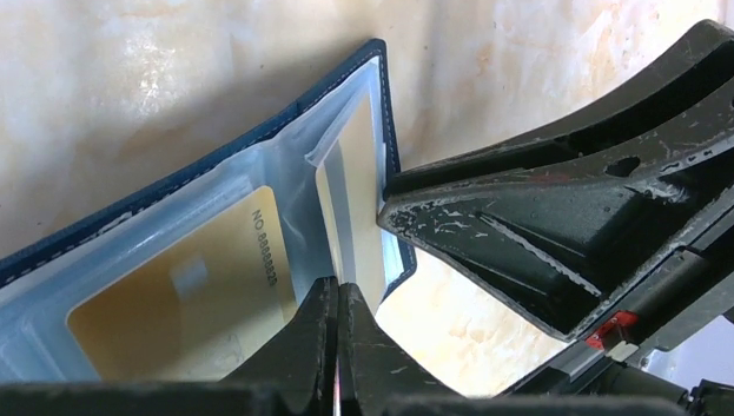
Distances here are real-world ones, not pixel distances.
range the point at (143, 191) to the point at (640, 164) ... 13.8 cm
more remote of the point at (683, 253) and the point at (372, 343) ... the point at (683, 253)
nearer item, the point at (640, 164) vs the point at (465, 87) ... the point at (640, 164)
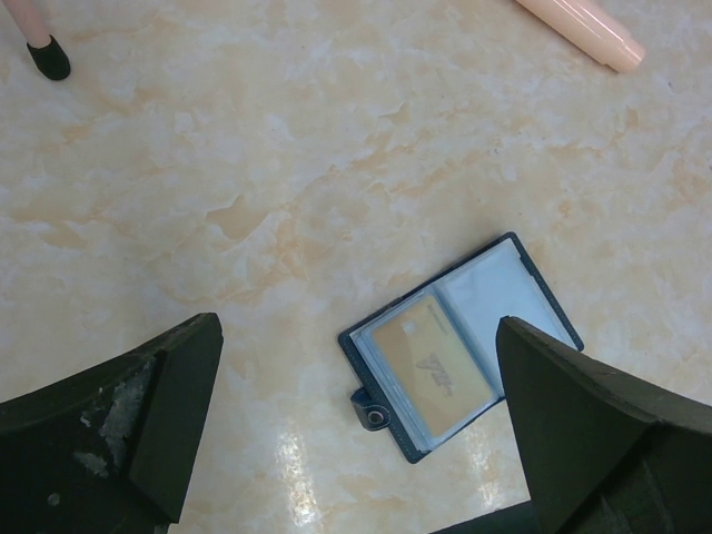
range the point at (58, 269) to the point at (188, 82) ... 15.8 cm
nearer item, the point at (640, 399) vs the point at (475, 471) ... the point at (640, 399)
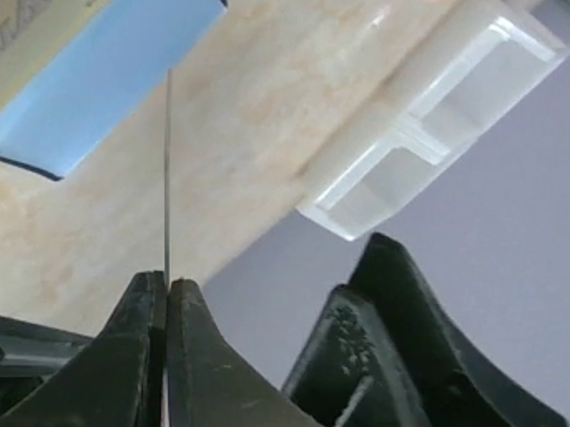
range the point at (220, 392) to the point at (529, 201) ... 86.7 cm
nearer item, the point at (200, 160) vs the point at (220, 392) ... the point at (220, 392)
